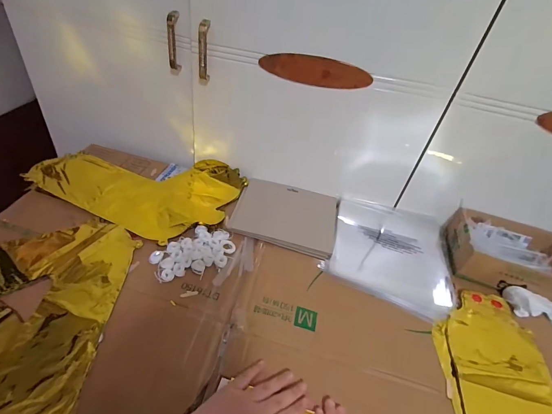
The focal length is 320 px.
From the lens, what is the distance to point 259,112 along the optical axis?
2.240 feet

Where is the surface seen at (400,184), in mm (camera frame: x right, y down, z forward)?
(261, -51, 700)

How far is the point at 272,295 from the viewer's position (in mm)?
537

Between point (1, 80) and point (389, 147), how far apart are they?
3.199 feet

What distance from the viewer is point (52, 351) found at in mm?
416

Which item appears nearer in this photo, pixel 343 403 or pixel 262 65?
pixel 343 403

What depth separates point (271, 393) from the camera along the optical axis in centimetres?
42.5

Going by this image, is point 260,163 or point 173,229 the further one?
point 260,163

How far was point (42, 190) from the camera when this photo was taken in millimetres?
614

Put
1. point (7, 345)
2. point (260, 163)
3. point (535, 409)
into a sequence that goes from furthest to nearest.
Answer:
point (260, 163) → point (535, 409) → point (7, 345)

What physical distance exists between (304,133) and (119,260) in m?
0.45

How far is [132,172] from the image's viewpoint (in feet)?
2.31

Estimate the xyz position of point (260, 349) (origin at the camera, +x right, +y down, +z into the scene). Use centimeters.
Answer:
(-2.4, 20.1, 47.4)

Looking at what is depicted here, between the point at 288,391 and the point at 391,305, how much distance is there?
0.738 feet

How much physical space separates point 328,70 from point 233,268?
37.9cm

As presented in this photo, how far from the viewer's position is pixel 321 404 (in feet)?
1.43

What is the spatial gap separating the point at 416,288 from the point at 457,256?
12.9cm

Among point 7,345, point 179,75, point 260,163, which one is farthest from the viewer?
point 260,163

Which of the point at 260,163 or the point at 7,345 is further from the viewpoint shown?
the point at 260,163

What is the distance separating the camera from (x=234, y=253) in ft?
1.90

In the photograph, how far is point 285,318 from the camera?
0.51 metres

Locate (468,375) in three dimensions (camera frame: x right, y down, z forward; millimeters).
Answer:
(270, 236, 494)

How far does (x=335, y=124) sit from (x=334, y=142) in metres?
0.04
